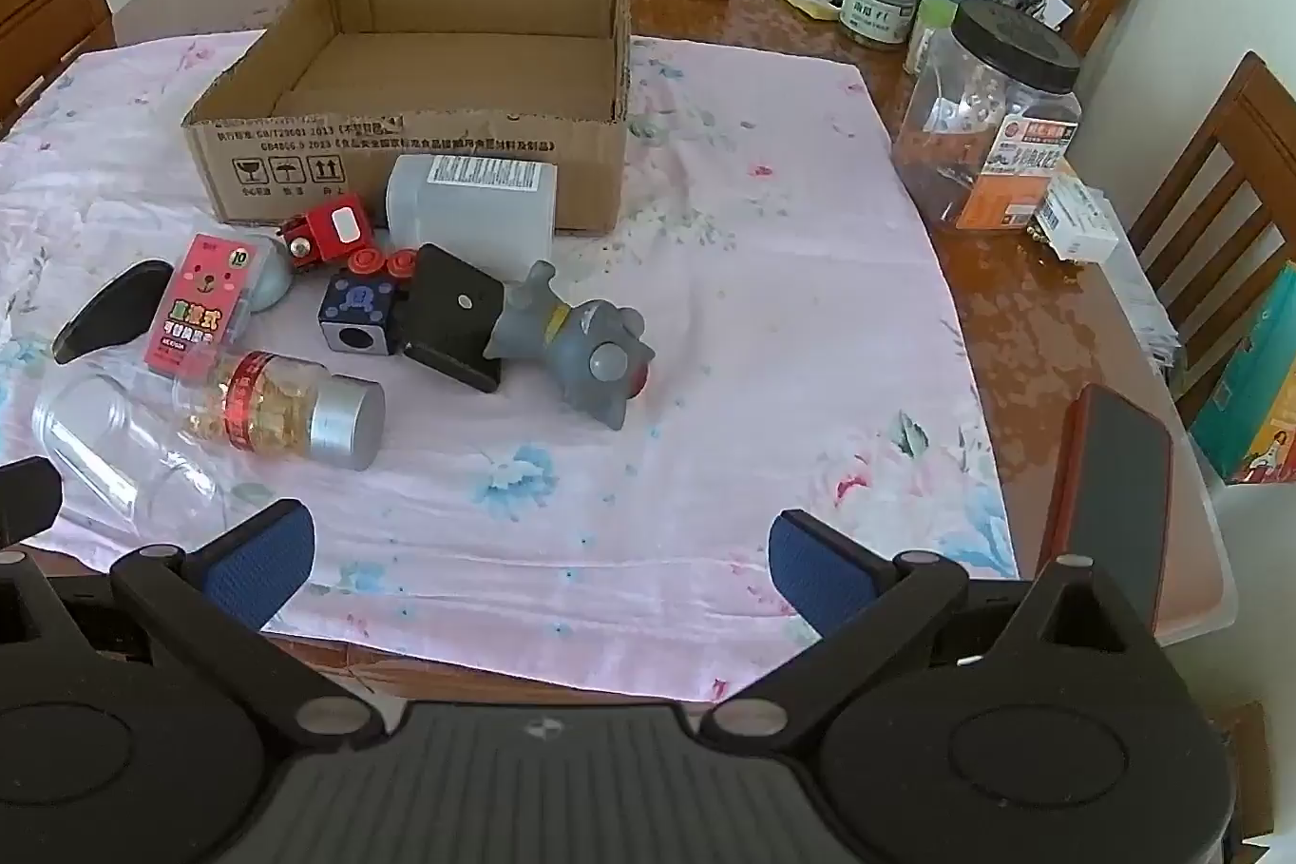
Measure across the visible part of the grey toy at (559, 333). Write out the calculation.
Physical size ≈ 7.2 cm
Opposite edges: (504, 304), (645, 380)
Apparent size = √((645 − 504)² + (380 − 304)²) = 160 px
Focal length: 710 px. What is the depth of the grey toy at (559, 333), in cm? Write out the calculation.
Distance from the camera = focal length × physical size ÷ apparent size = 710 × 7.2 ÷ 160 = 31.9 cm
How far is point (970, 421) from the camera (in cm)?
32.5
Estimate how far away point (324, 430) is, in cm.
27.9
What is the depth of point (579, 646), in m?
0.259
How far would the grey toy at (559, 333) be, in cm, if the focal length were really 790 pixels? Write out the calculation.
Distance from the camera = focal length × physical size ÷ apparent size = 790 × 7.2 ÷ 160 = 35.5 cm
